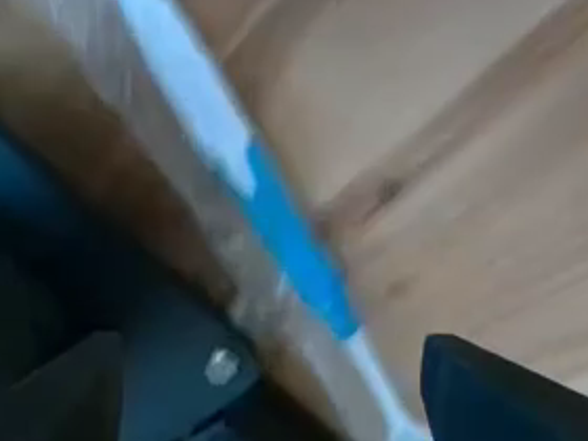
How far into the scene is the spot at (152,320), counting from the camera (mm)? Approximately 167 millimeters.
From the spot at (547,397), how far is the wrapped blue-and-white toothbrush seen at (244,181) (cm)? Approximately 9.6 centimeters.
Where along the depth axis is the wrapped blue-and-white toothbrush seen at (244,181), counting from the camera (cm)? Approximately 16.3 centimeters.
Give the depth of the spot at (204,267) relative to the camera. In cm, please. Approximately 18.3 centimeters.
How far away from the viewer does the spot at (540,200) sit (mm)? Approximately 154 millimeters.
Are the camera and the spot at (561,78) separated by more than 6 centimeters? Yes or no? Yes.
